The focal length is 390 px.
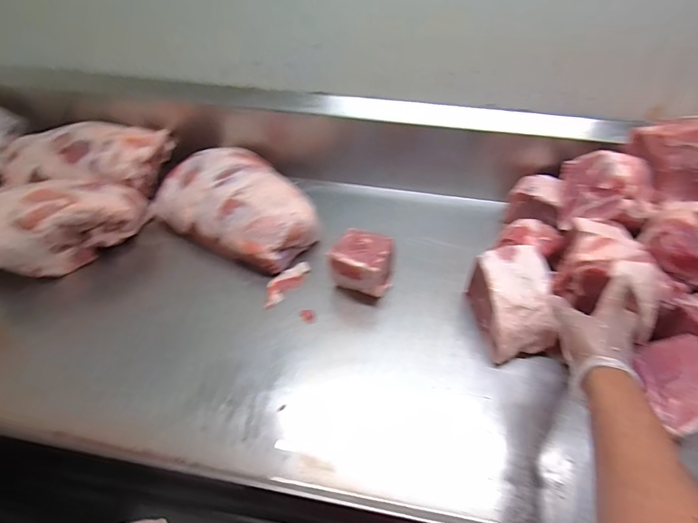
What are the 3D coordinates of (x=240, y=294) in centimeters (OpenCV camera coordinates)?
(-19.6, 6.1, 72.5)

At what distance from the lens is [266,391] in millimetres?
603

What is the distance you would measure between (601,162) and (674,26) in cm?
24.7

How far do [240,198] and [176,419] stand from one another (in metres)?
0.394

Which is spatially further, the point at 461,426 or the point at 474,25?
the point at 474,25

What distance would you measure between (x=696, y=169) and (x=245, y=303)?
2.648 feet

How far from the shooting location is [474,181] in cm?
96.1

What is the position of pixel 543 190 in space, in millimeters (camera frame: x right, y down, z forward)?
(386, -140, 760)

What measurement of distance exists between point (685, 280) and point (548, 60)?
43.6 cm

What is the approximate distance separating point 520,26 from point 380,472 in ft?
2.483

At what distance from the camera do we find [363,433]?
0.565 metres

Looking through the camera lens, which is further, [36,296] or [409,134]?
[409,134]

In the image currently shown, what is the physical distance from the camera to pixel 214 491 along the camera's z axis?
1210 millimetres

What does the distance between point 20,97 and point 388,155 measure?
3.033ft

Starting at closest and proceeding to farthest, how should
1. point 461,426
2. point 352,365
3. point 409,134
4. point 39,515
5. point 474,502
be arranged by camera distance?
1. point 474,502
2. point 461,426
3. point 352,365
4. point 409,134
5. point 39,515

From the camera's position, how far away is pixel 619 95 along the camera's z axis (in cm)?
70.3

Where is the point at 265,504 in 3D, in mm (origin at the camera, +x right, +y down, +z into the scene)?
(-250, 737, 1197)

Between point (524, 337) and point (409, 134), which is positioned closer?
point (524, 337)

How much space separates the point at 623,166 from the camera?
648mm

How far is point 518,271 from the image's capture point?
61.6 centimetres

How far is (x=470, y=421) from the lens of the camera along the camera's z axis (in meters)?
0.569

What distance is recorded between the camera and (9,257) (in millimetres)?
690

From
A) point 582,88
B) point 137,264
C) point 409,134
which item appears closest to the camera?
point 582,88
